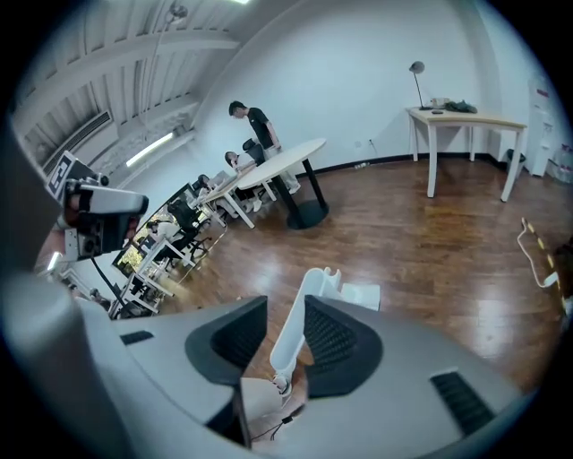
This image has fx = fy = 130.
the point at (184, 159) vs the point at (284, 263) nearer camera	point at (284, 263)
the point at (178, 254) camera depth (m)	2.02
the point at (295, 234) vs the point at (360, 268) farther	point at (295, 234)
estimated 3D distance, the point at (360, 268) to the point at (184, 159) (m)	5.24
the point at (316, 252) z-depth (m)	1.21
